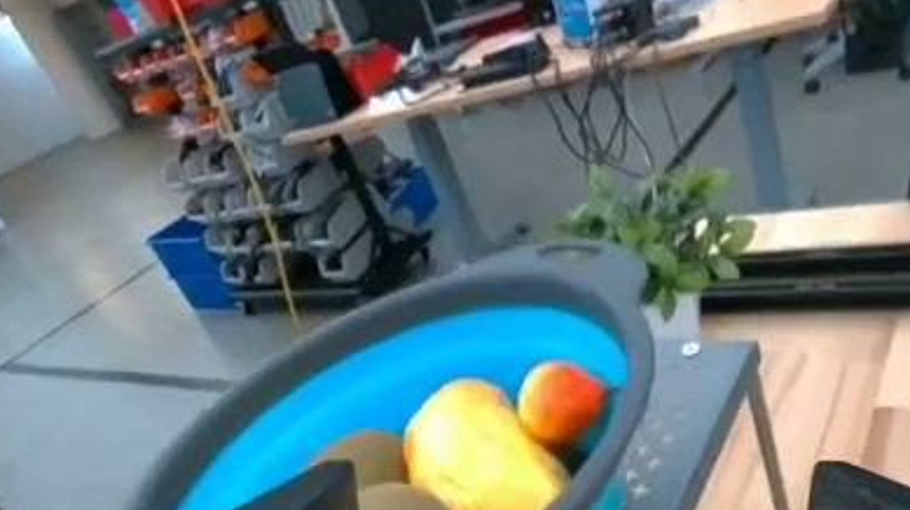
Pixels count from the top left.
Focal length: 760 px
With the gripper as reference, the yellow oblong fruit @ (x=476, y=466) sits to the left.
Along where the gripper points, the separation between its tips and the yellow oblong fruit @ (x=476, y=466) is 0.15 m.
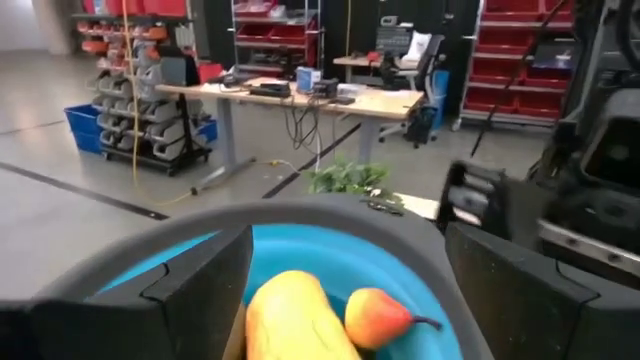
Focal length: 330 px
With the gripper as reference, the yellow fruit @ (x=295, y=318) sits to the left.
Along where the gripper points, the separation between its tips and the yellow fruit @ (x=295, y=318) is 0.03 m.
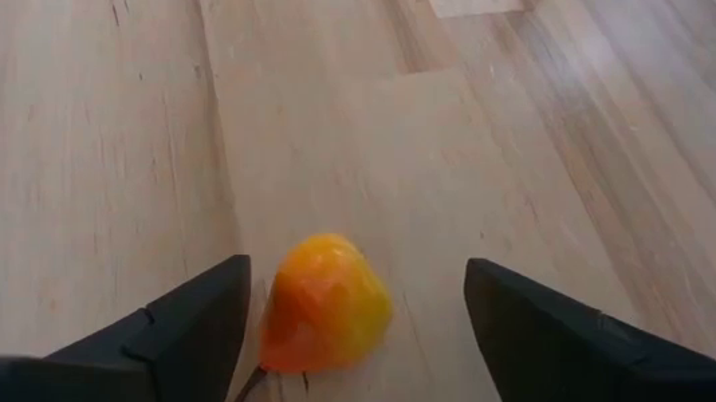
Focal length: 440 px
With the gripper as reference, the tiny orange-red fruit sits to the left.
